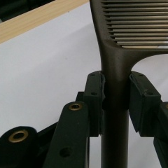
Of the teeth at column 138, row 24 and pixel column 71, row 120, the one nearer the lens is pixel column 71, row 120.
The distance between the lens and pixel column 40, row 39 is 28.0 cm.
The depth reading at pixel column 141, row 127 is 7.8 cm.
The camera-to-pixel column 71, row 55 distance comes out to 25.0 cm.
